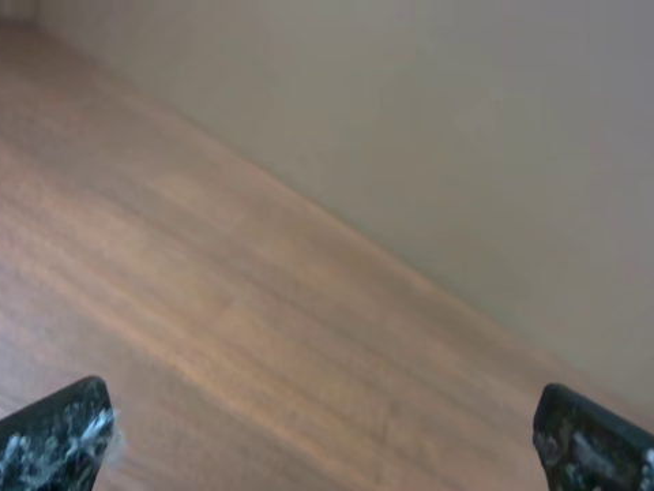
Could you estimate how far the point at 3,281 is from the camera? 27.9 cm.
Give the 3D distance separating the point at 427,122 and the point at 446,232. 15.7 cm.
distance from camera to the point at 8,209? 32.7 cm.
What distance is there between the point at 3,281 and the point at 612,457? 32.7 cm.
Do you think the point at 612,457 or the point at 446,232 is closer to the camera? The point at 612,457.
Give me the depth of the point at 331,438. 32.2 cm.
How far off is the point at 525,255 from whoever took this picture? 61.8 cm.
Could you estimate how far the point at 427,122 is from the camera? 57.8 cm.
